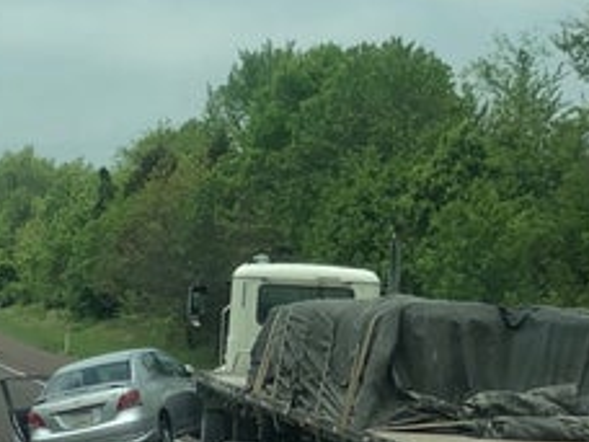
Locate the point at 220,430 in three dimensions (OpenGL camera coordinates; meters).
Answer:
(-0.77, -2.18, -19.17)

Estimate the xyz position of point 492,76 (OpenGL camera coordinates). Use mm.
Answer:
(5113, 3741, -47134)

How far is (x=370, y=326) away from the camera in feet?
44.4

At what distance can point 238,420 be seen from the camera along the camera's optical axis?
18426 millimetres

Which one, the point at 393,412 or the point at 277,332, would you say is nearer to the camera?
the point at 393,412

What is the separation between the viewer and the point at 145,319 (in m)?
62.5

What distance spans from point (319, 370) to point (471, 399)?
100 inches

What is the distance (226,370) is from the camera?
21570 mm

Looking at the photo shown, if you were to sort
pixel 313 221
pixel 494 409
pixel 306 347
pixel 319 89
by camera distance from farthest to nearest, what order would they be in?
1. pixel 319 89
2. pixel 313 221
3. pixel 306 347
4. pixel 494 409

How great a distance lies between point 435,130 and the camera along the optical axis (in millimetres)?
41791

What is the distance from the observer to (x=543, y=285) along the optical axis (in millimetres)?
25458

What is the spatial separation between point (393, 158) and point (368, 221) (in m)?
3.23

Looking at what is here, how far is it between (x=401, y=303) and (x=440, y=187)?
25.8 meters

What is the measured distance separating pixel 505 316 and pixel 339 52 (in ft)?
164

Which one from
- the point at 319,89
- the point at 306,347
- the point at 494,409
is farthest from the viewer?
the point at 319,89

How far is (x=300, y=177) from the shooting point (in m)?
51.1

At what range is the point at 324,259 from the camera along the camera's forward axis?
42.3m

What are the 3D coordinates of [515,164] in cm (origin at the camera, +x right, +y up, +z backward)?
(447, 115, -3690)

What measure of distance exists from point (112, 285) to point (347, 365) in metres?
51.0

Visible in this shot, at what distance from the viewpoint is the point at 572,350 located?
13374 mm

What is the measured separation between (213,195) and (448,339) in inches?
1644
